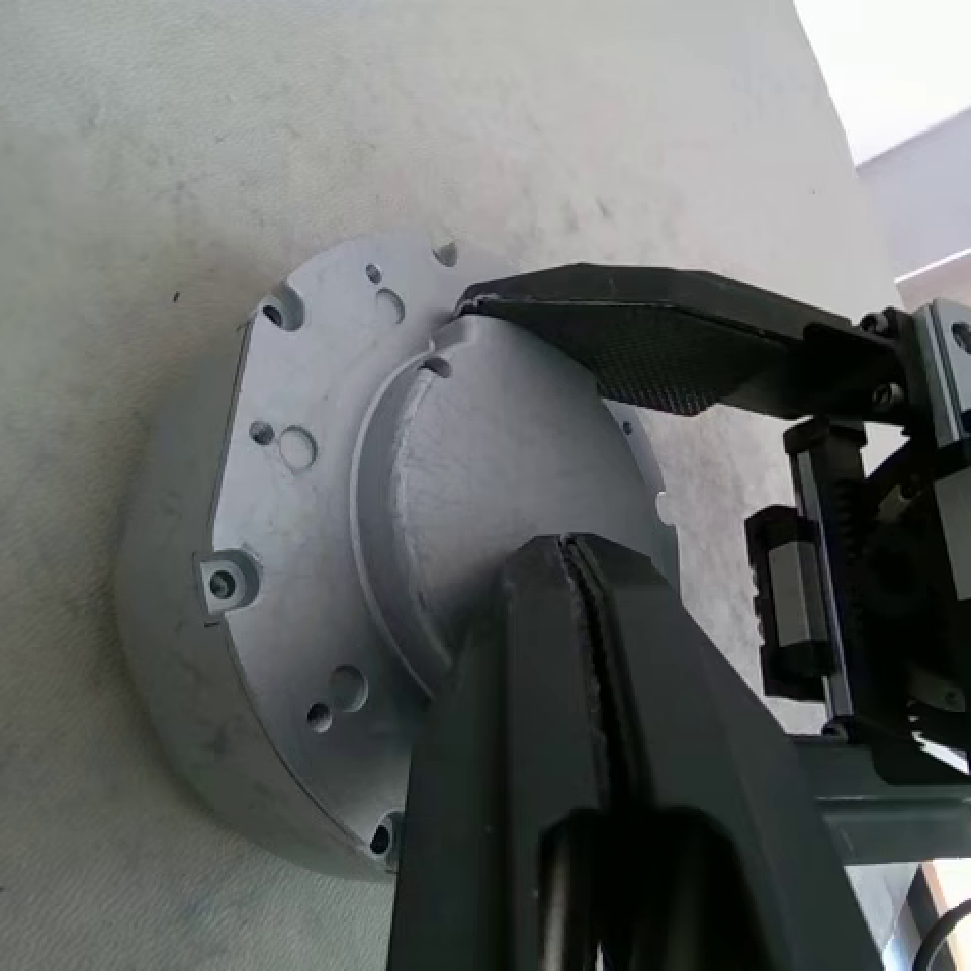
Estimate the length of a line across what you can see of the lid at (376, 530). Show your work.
Real size ~ 8.5 cm
Edges: (164, 744), (555, 351)
Size in the image = sqrt((555 - 164)**2 + (744 - 351)**2) = 554 px
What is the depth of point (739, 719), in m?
0.07
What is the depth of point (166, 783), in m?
0.11
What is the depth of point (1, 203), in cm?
11.8
